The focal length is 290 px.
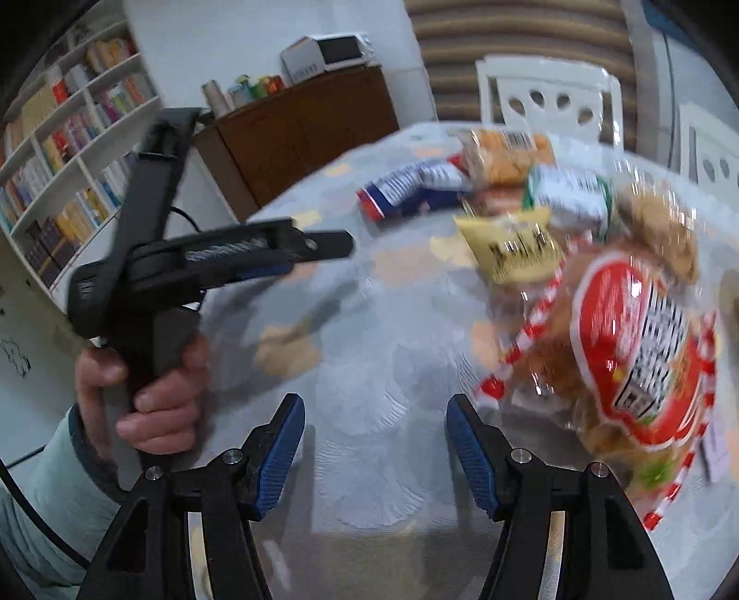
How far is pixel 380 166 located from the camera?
33.6cm

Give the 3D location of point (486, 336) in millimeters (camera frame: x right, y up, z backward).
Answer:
(60, -5, -140)

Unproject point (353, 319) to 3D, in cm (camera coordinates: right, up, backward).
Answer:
(-1.1, 0.5, -17.4)

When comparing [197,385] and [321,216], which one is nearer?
[197,385]

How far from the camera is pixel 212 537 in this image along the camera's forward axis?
0.143 ft

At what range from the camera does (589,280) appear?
0.083m

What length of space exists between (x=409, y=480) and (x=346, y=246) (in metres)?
0.131

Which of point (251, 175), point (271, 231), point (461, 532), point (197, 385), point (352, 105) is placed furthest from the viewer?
point (352, 105)

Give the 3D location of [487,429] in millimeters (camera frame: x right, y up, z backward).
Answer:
(40, -35, -87)

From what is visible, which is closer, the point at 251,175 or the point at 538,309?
the point at 538,309

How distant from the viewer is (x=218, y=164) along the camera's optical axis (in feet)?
3.186

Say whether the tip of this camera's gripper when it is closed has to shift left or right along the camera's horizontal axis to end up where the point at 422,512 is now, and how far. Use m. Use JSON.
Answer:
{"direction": "right", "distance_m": 0.020}

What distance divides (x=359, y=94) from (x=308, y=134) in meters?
0.445

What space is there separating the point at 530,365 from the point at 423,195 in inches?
7.02

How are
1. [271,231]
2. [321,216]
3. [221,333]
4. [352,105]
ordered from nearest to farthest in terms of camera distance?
[271,231], [221,333], [321,216], [352,105]

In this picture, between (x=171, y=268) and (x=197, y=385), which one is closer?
(x=171, y=268)

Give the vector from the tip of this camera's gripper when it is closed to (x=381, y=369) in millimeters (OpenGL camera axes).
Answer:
(4, 15, -17)

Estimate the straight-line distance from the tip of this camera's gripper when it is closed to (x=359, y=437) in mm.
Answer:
16

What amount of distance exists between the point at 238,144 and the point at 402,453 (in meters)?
1.213

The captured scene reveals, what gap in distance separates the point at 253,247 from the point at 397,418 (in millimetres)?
99

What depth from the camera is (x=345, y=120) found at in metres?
1.193

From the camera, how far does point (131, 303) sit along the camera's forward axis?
0.090 meters

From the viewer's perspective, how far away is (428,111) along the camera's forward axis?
1.428m

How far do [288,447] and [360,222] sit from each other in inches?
8.24

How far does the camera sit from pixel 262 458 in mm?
76

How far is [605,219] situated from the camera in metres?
0.123

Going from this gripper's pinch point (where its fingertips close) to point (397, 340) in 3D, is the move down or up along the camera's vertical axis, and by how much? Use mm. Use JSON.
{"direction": "up", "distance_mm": 29}
